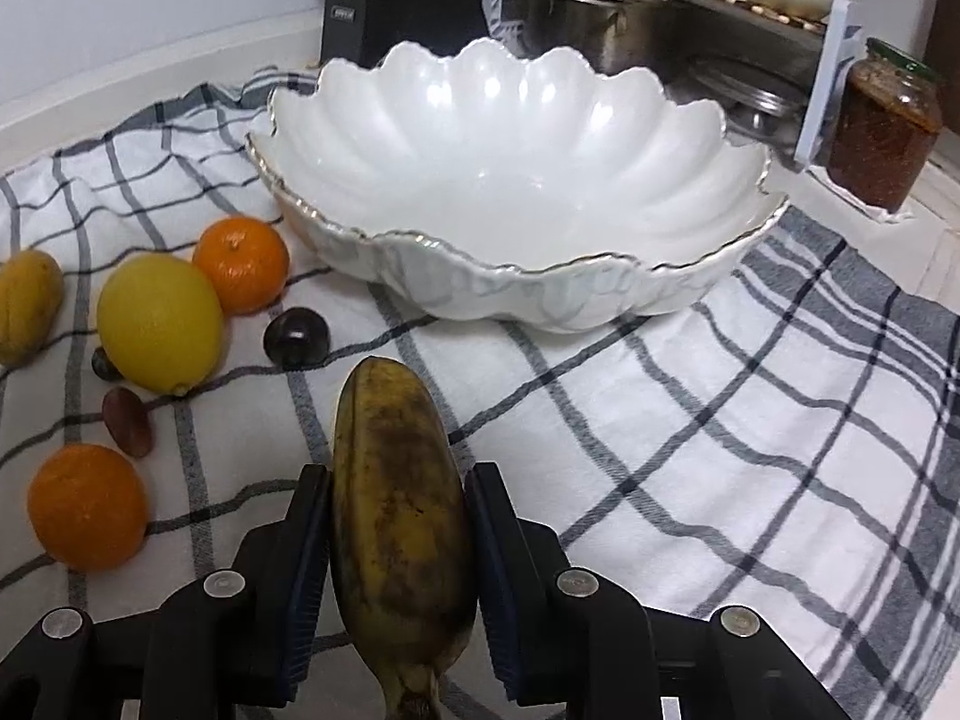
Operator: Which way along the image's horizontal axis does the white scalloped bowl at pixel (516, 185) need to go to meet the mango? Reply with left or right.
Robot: Left
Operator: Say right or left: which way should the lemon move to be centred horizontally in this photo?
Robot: Right
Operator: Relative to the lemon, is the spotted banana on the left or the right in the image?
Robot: Right
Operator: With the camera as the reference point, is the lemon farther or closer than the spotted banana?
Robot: Farther
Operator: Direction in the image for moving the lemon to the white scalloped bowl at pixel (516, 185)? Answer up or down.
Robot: Up
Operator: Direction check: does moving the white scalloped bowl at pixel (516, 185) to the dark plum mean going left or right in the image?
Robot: Left
